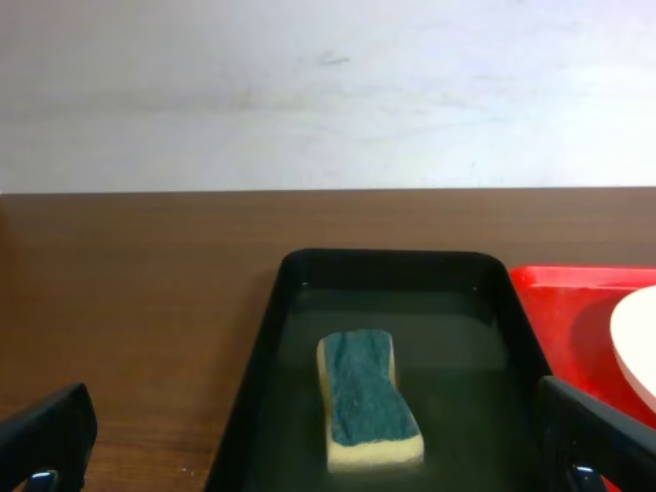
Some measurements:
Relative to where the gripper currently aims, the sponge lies 3 cm to the right and 13 cm down.
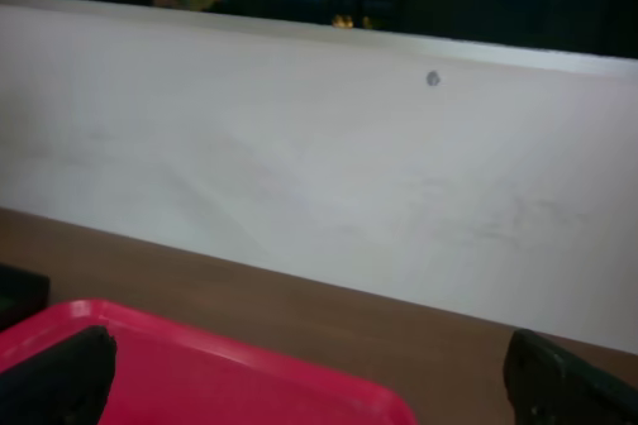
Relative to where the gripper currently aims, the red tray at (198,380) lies 11 cm to the left and 27 cm down.
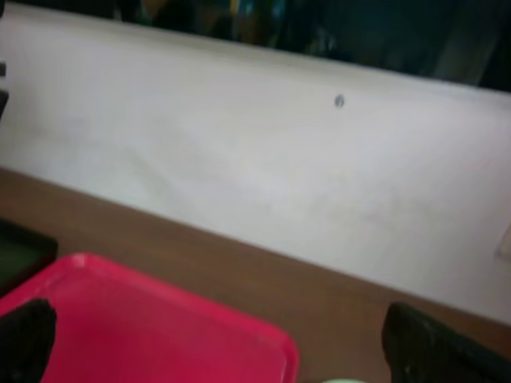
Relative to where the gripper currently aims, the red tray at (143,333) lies 11 cm to the left and 32 cm down.
